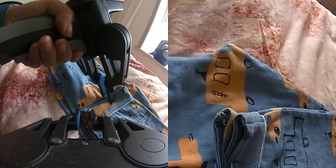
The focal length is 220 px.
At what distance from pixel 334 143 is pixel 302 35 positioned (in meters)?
0.191

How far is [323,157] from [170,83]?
0.634 feet

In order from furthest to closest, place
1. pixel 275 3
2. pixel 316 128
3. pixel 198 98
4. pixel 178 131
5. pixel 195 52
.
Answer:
pixel 275 3, pixel 316 128, pixel 195 52, pixel 198 98, pixel 178 131

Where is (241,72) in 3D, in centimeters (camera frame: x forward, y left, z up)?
(22.3, 1.0, 1.2)

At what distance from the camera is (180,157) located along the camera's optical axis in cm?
15.2

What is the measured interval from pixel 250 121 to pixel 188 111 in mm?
64

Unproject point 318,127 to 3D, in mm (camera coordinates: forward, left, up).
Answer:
(256, -84, -52)

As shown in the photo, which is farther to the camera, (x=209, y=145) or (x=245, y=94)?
(x=245, y=94)

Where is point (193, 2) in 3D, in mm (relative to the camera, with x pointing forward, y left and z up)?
(232, 65, 97)

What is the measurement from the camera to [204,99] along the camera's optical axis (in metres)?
0.194

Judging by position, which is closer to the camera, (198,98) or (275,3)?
(198,98)

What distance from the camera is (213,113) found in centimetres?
19.4

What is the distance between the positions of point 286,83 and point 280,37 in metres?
0.086

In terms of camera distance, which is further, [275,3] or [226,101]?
[275,3]

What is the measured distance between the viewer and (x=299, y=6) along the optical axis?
416mm

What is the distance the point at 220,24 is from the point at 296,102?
5.15 inches

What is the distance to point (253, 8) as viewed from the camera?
29.8 cm

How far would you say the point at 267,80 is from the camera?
0.238 metres

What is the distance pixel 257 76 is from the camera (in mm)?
232

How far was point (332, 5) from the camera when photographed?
167.1 centimetres

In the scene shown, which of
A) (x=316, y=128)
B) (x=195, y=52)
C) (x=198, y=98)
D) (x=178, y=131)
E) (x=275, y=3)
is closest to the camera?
(x=178, y=131)

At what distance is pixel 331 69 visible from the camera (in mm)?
382

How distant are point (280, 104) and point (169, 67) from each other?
0.130 m
